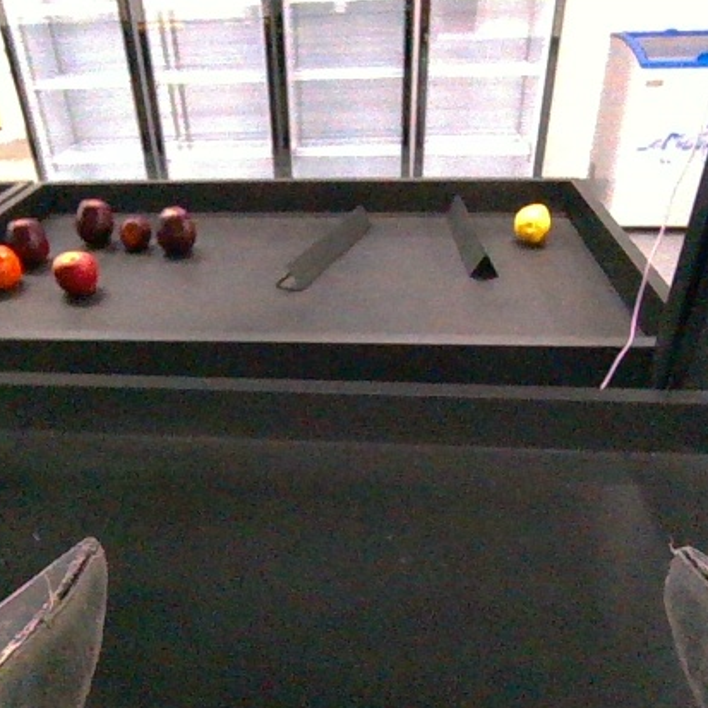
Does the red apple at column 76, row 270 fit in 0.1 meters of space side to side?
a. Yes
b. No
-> a. Yes
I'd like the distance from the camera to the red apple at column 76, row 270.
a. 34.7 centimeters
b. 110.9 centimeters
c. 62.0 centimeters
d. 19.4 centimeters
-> b. 110.9 centimeters
